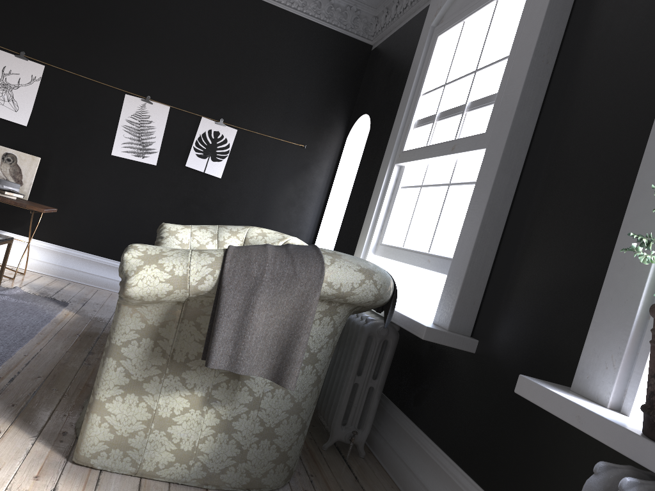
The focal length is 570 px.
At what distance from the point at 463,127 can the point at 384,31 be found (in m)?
3.15

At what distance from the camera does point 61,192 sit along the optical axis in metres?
5.92

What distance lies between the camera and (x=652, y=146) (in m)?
1.91

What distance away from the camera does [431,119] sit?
4.01 meters

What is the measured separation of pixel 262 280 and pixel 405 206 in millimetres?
2220

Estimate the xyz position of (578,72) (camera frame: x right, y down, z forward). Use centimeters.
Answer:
(118, -86, 266)

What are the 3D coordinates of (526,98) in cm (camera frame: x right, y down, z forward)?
(99, -79, 284)

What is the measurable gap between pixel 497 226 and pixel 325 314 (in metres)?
1.03

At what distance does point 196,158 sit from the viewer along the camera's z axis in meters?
6.21

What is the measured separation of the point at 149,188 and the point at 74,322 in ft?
6.96

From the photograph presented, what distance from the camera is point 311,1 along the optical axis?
631 centimetres

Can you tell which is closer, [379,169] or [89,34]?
[379,169]

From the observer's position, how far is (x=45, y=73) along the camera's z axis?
5.78 meters

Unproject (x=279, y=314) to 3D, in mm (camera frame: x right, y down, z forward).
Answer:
(-188, 224, 2210)

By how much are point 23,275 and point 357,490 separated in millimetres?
4267

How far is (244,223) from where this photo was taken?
6.42 m

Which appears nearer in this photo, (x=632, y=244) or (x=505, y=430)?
(x=632, y=244)

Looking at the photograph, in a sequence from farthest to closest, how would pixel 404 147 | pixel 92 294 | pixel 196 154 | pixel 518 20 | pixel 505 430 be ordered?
pixel 196 154, pixel 92 294, pixel 404 147, pixel 518 20, pixel 505 430

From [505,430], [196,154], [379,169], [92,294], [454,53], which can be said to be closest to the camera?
[505,430]

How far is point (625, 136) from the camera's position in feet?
7.37

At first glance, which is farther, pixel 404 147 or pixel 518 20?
pixel 404 147

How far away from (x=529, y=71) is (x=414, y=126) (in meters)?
1.51

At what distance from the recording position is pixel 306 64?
21.1ft
